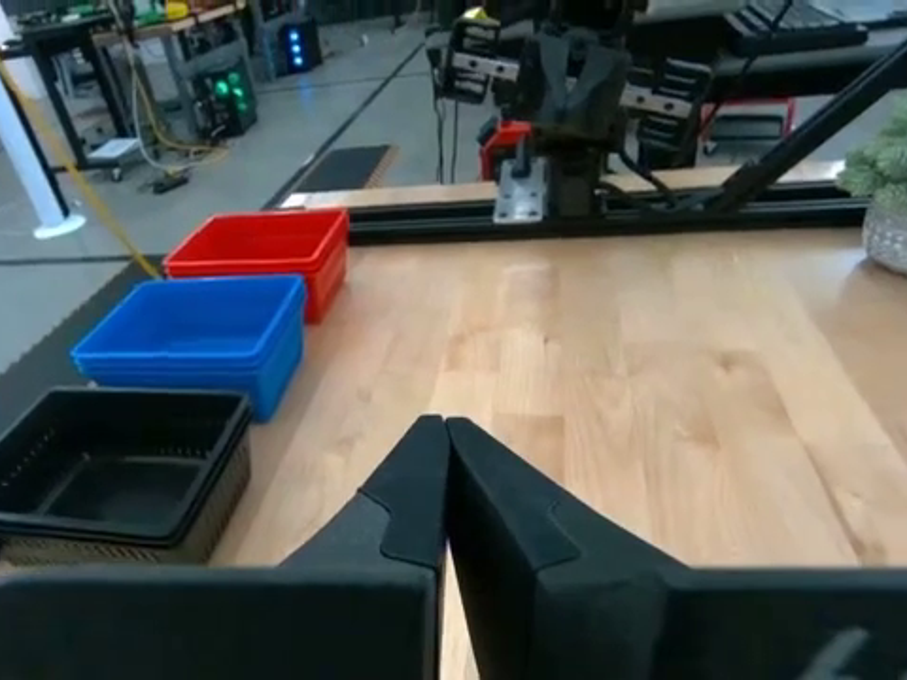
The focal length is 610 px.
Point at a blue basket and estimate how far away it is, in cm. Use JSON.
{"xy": [201, 333], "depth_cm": 54.5}
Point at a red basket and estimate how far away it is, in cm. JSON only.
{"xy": [290, 242], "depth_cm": 63.9}
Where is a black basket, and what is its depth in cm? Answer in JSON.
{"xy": [108, 480], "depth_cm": 41.9}
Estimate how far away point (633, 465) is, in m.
0.375
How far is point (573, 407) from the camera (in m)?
0.426
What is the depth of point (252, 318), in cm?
52.7
